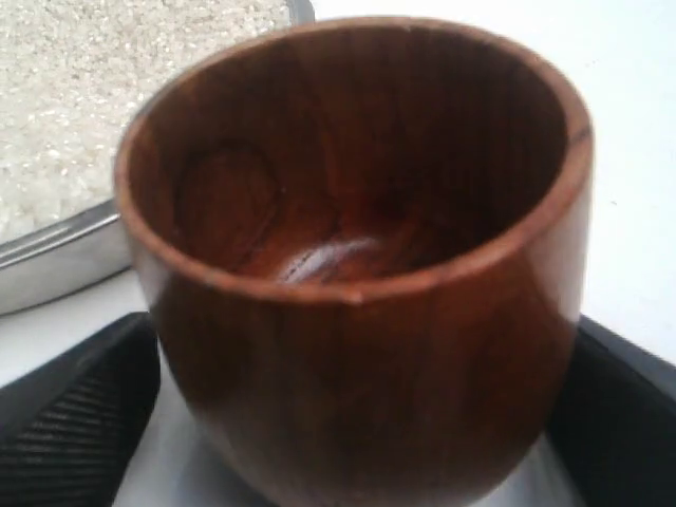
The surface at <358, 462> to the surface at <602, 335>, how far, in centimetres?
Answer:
4.7 cm
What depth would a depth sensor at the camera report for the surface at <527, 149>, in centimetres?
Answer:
8.3 cm
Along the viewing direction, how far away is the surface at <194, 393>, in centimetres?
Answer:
7.9 cm
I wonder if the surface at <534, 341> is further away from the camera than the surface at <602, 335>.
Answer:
nope
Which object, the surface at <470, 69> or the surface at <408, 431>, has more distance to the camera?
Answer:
the surface at <470, 69>
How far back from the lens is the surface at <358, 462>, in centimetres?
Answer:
7.1 cm
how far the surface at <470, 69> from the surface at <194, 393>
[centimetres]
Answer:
6.9 cm
